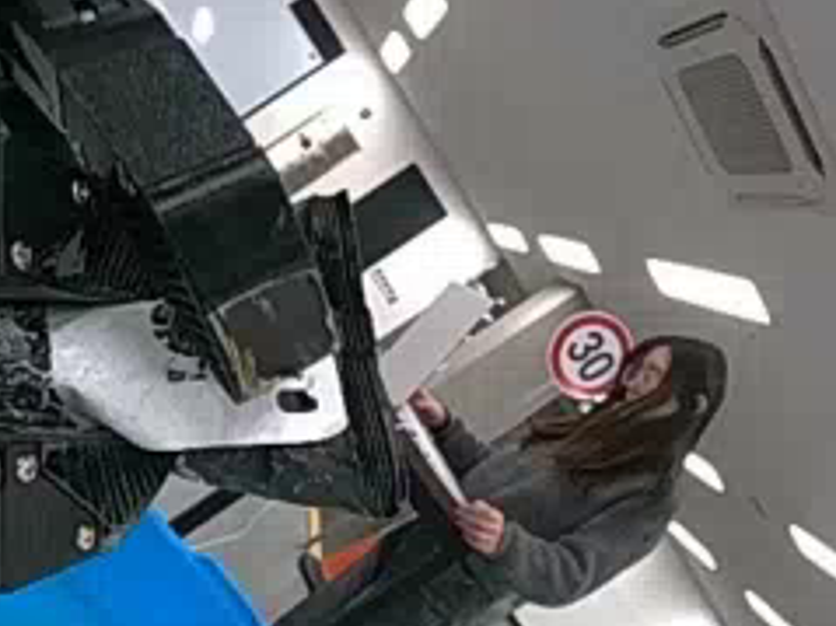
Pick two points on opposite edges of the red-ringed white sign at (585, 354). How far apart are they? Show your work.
True size: about 47.0 cm
Endpoints: (569, 392), (605, 312)
Apparent size = sqrt((605 - 569)^2 + (392 - 312)^2) = 88 px
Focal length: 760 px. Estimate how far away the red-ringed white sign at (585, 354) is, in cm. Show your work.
Distance = focal length * true size / apparent size = 760 * 47.0 / 88 = 405.9 cm
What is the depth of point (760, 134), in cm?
316.8
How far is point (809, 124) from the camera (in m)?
2.86
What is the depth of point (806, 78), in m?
2.75
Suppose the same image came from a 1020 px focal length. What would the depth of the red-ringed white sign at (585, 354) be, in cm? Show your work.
Distance = focal length * true size / apparent size = 1020 * 47.0 / 88 = 544.8 cm
